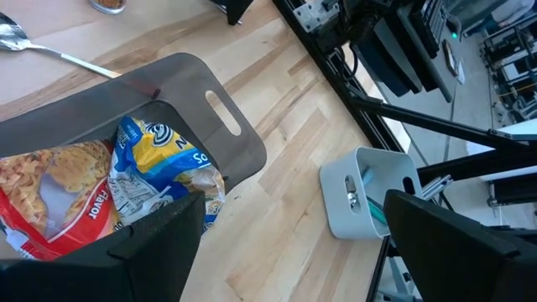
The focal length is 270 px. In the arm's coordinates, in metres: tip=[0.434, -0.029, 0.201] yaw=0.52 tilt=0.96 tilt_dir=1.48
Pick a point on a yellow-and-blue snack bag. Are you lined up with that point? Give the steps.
Yellow-and-blue snack bag: at (161, 169)
Where the gripper would land, going straight down: (143, 237)
Error right in the image ≈ -0.023 m (measured in the arm's xy plane; from this camera angle, the point appears right of the landing spot)
Error up in the image ≈ 0.037 m
Image right, in the arm's axes = (cos(yaw), sin(yaw)) = (cos(0.52), sin(0.52)) = (0.868, 0.497)
Image up, in the arm's axes = (-sin(yaw), cos(yaw)) = (-0.497, 0.868)
Move = error right × image right + error up × image up = -0.023 × (0.868, 0.497) + 0.037 × (-0.497, 0.868) = (-0.038, 0.021) m
New position = tip + move = (0.434, -0.029) + (-0.038, 0.021) = (0.396, -0.008) m
Distance to move = √((-0.038)² + 0.021²) = 0.043 m
Lined up (within 0.02 m)? 0.043 ≥ 0.02, so no
